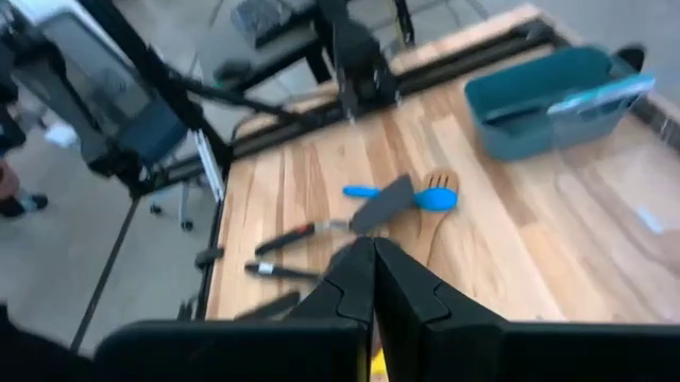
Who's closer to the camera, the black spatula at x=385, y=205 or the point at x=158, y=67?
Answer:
The black spatula at x=385, y=205
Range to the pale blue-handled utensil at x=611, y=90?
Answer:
447mm
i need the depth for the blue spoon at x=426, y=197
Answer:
534mm
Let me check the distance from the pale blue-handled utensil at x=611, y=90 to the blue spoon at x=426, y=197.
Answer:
276mm
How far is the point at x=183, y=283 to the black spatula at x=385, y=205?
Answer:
1652mm
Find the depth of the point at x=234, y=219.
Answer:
689mm
